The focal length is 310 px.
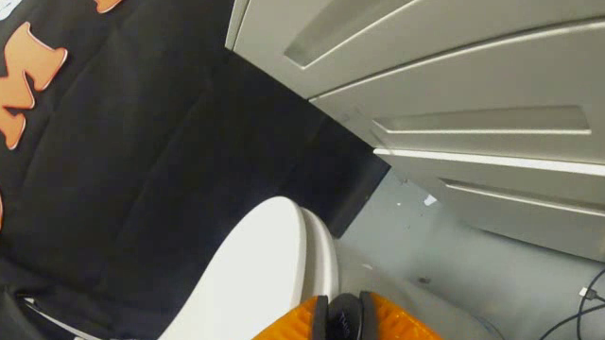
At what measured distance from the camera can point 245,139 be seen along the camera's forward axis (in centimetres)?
95.2

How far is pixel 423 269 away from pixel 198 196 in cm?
70.6

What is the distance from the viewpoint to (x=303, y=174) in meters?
1.047

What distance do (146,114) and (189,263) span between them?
1.954 feet

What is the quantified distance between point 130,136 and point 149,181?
0.559ft

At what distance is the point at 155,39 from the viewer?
0.779m

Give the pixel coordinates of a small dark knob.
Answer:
(345, 327)

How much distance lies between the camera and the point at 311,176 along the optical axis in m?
1.059

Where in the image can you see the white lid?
[244,287]

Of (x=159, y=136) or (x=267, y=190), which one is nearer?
(x=159, y=136)

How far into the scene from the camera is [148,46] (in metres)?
0.779

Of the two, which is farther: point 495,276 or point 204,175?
point 204,175

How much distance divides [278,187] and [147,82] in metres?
0.574

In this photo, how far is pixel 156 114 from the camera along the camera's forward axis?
0.843m

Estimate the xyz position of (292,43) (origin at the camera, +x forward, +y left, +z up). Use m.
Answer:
(0.269, 0.012, 0.135)

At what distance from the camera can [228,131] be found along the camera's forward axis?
92.8cm

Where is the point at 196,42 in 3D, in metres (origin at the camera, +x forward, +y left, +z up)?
(0.823, 0.331, 0.434)

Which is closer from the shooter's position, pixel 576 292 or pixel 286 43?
pixel 286 43

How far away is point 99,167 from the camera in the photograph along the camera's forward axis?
820 millimetres
